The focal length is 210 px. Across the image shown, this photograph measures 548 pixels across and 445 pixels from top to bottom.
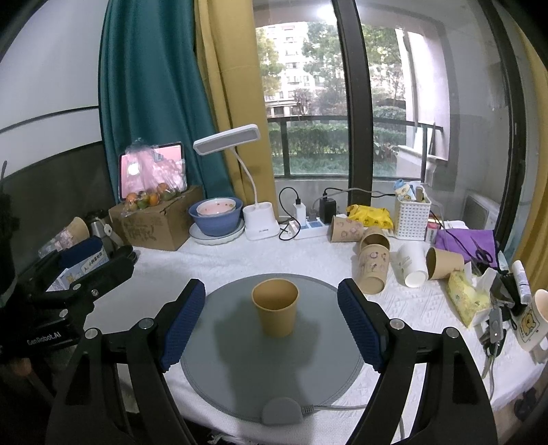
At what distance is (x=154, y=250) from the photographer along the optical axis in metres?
0.581

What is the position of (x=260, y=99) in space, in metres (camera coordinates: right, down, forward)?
(-0.030, -0.336, 0.498)

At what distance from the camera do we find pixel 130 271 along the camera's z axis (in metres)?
0.127

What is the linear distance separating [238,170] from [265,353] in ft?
1.628

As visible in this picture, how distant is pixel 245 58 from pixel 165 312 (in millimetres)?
590

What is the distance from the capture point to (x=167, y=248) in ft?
1.862

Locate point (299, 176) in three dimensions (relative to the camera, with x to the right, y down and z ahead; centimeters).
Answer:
(28.2, -49.0, 211.5)

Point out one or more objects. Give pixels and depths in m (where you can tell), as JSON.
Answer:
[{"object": "mug", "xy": [534, 318]}, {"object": "mat", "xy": [240, 377], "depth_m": 0.244}, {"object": "desk lamp", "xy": [257, 223], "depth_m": 0.635}]

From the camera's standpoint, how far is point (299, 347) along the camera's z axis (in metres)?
0.287

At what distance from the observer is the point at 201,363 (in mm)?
264

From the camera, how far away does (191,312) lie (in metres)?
0.093

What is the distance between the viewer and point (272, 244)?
1.905 feet

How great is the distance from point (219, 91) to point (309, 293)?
548mm

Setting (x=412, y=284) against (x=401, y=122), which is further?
(x=401, y=122)

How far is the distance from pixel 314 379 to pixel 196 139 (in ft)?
2.383

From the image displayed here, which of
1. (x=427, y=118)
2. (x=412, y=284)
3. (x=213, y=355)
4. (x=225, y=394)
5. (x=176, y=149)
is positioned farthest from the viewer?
(x=427, y=118)

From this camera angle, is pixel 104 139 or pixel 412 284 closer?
pixel 412 284

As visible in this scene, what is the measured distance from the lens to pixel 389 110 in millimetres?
1603
